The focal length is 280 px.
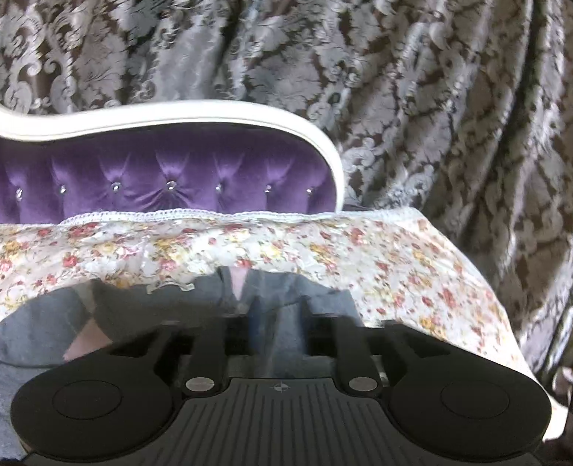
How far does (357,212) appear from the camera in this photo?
670mm

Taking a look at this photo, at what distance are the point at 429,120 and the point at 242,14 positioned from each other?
1.628ft

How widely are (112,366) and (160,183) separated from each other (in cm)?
39.9

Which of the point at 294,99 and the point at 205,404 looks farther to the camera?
the point at 294,99

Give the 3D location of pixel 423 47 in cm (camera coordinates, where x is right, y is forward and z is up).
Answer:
(31.9, 47.8, 43.2)

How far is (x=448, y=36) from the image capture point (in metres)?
0.458

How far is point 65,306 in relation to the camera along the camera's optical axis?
21.6 centimetres

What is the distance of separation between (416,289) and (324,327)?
0.407 metres

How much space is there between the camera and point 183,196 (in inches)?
17.08

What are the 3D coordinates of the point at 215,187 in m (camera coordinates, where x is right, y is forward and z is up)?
(-0.120, 0.457, 0.077)

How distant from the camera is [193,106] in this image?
0.406 meters

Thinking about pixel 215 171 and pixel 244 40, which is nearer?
pixel 244 40

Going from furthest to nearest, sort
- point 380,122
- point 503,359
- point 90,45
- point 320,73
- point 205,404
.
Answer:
point 380,122 > point 320,73 > point 503,359 > point 90,45 > point 205,404

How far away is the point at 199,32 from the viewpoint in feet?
1.116

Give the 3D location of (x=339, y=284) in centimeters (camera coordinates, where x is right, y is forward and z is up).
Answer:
(7.7, 39.6, -7.4)

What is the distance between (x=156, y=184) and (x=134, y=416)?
41.8 cm

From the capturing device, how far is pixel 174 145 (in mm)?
402

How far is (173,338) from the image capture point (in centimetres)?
7.9

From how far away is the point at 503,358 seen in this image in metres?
0.337

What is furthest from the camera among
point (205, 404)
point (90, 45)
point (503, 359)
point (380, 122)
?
point (380, 122)

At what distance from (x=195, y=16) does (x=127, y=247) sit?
0.366 m

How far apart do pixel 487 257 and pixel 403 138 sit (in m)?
0.381

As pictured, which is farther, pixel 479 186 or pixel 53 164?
pixel 479 186
